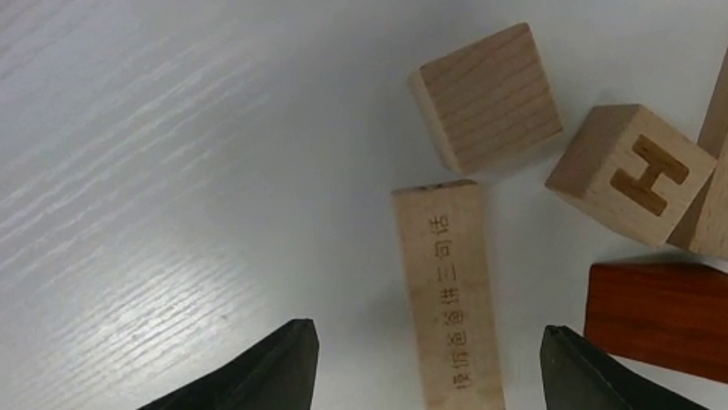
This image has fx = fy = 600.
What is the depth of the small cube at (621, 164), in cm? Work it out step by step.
Actual size ≈ 3.8 cm
Endpoints: (577, 136), (688, 207)
Apparent size = sqrt((688 - 577)^2 + (207 - 136)^2) = 132 px
Depth = focal length * actual size / apparent size = 600 * 3.8 / 132 = 17.3 cm
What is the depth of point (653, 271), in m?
0.187
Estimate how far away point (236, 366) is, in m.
0.115
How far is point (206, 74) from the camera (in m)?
0.164
